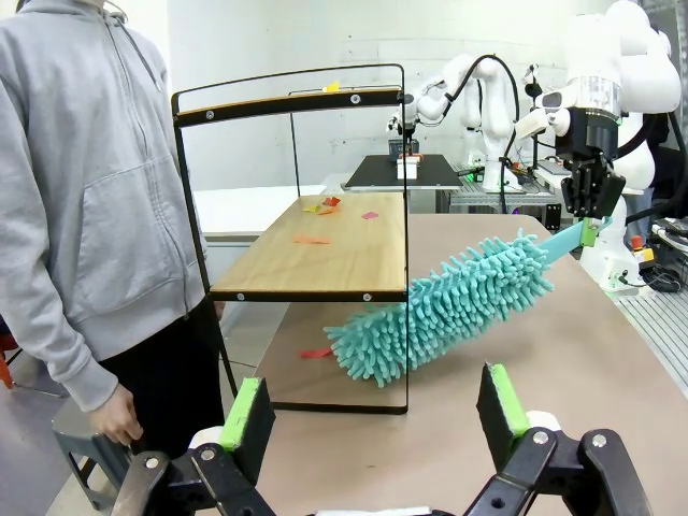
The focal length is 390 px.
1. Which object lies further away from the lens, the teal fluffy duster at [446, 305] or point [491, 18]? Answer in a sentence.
Of the teal fluffy duster at [446, 305] and point [491, 18], the one with the larger depth is point [491, 18].
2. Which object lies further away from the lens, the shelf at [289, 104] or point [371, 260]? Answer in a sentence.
Of the shelf at [289, 104] and point [371, 260], the one with the larger depth is point [371, 260].
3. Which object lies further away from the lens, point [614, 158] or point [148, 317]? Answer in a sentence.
Of point [614, 158] and point [148, 317], the one with the larger depth is point [148, 317].
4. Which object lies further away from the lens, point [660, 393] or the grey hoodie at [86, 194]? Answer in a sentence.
Of point [660, 393] and the grey hoodie at [86, 194], the one with the larger depth is the grey hoodie at [86, 194].
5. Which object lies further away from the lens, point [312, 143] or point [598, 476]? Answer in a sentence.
Of point [312, 143] and point [598, 476], the one with the larger depth is point [312, 143].
